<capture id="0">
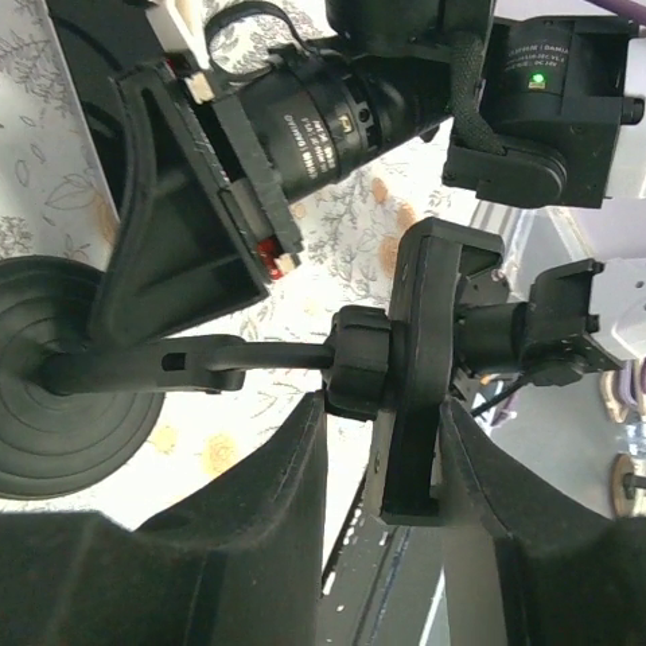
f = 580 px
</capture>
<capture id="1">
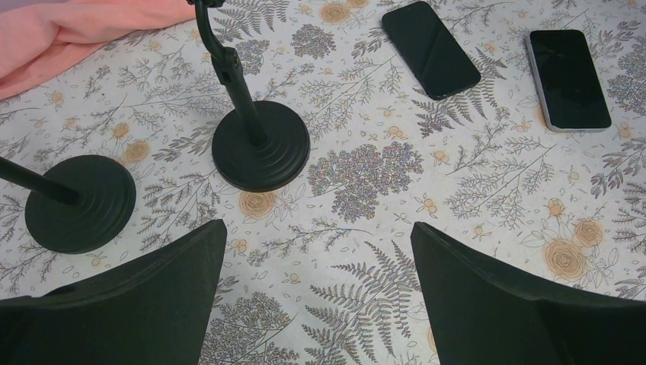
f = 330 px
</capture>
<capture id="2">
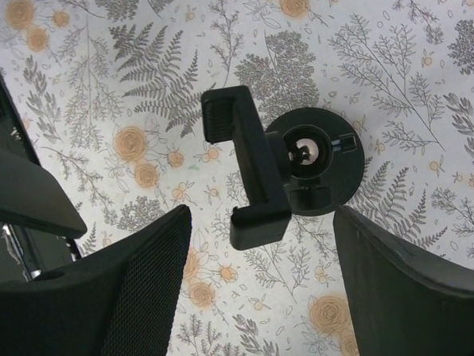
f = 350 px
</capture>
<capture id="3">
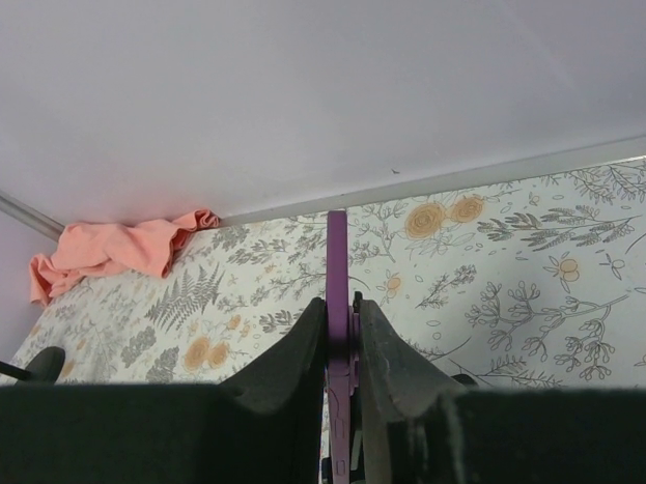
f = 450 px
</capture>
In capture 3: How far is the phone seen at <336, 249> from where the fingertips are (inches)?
0.9 inches
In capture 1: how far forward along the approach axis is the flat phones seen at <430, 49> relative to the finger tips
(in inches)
12.7 inches
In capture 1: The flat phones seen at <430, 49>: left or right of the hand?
right
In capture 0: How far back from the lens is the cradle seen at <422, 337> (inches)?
5.5 inches
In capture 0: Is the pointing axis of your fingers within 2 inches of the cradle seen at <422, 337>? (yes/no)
yes
